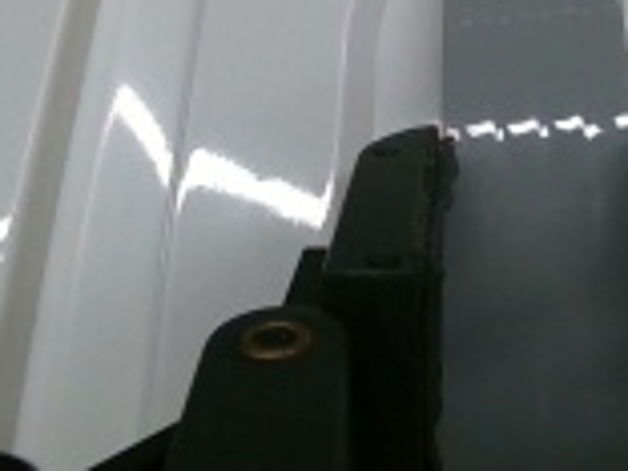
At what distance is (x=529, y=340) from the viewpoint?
0.306 feet

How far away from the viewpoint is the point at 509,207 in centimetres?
9.8

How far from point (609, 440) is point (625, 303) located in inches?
0.59

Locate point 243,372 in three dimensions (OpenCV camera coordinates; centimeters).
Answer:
(-0.5, 1.0, 6.7)

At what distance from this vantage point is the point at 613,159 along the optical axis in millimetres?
99

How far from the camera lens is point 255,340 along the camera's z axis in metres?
0.07

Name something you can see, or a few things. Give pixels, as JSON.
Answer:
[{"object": "lid", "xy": [118, 82]}, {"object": "handle", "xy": [533, 6]}]

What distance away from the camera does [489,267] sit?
0.10m

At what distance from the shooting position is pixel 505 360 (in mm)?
93

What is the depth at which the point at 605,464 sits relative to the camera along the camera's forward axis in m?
0.09

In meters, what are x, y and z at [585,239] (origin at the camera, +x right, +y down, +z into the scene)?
(0.031, 0.001, 0.096)

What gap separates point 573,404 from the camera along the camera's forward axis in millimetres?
91
